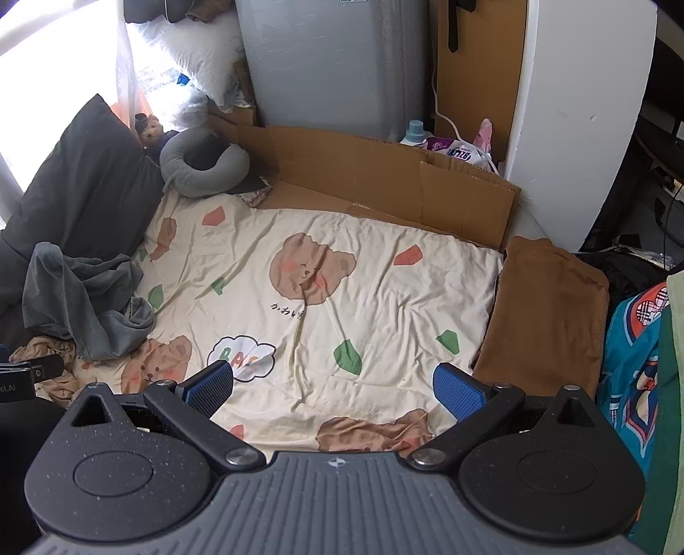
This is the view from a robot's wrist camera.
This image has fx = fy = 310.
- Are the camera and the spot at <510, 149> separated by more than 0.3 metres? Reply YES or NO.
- YES.
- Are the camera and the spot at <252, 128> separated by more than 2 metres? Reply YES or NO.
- NO.
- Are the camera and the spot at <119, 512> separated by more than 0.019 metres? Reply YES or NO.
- YES.
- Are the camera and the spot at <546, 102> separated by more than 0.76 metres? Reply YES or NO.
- NO.
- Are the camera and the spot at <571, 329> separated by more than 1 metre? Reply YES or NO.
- NO.
